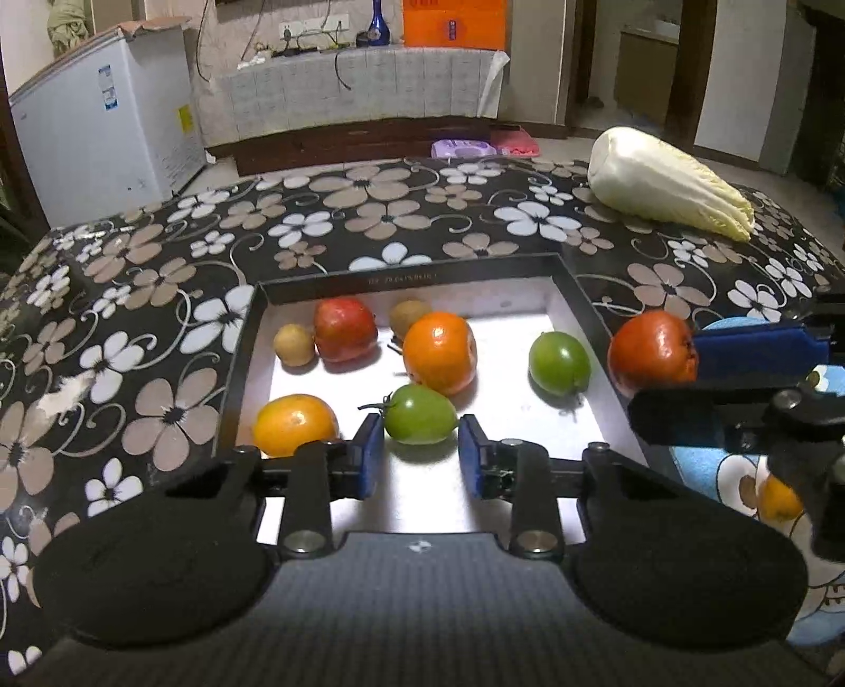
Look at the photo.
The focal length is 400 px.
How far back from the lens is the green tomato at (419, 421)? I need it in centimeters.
16.2 centimeters
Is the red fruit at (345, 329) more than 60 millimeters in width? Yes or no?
no
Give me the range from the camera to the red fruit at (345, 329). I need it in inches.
7.7 inches
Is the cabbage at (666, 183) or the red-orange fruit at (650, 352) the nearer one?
the red-orange fruit
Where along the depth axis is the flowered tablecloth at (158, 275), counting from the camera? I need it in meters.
0.286 meters
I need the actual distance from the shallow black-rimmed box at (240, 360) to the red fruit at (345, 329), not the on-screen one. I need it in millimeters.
55 millimeters
